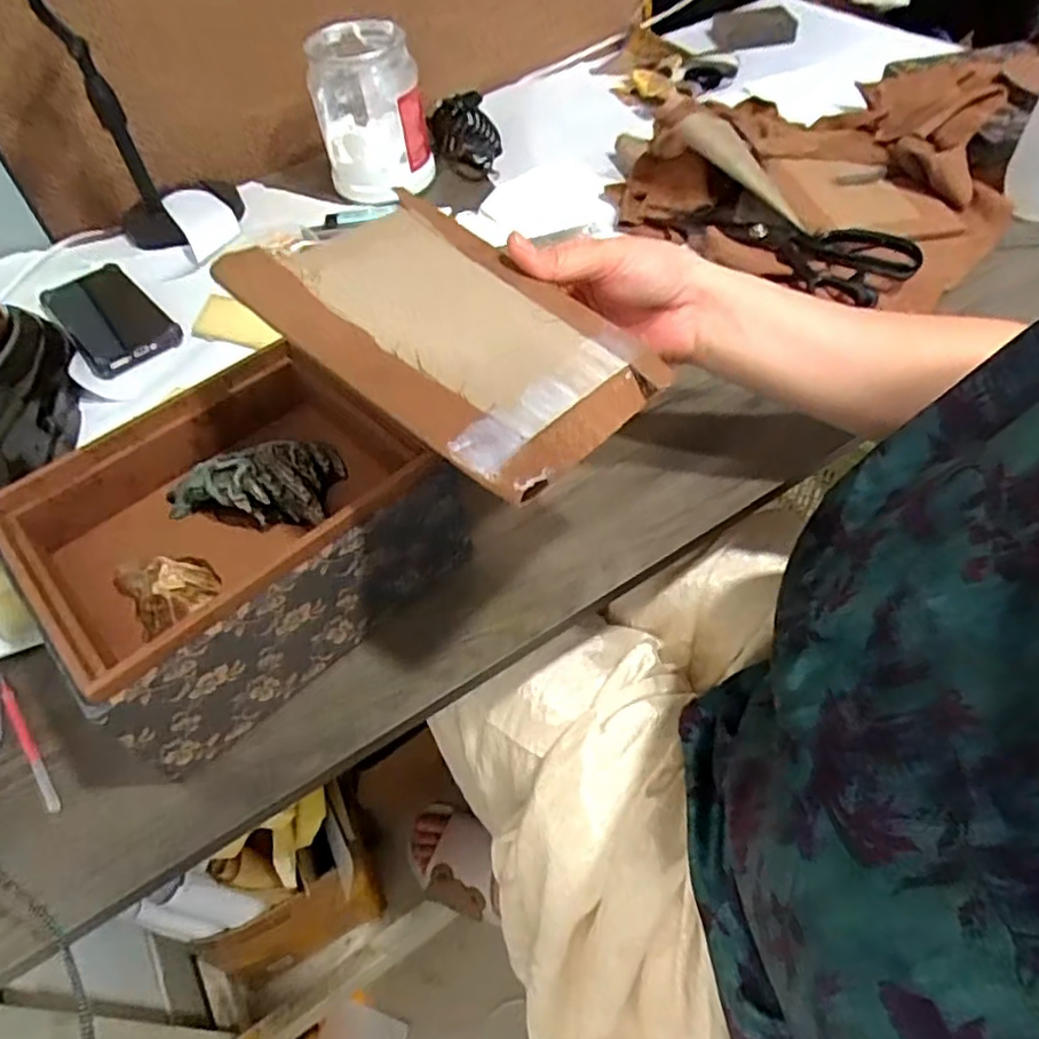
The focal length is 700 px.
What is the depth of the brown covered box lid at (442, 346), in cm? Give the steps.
Edges: (252, 246), (562, 469)
Real span across the line of sight ≈ 19.3 cm
Span in pixels = √((562 − 252)² + (469 − 246)²) = 382 px
Depth = focal length × real span / span in pixels = 700 × 19.3 / 382 = 35.4 cm
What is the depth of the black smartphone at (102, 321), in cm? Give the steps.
Edges: (78, 277), (146, 362)
Real span across the line of sight ≈ 10.2 cm
Span in pixels = √((146 − 78)² + (362 − 277)²) = 109 px
Depth = focal length × real span / span in pixels = 700 × 10.2 / 109 = 65.5 cm
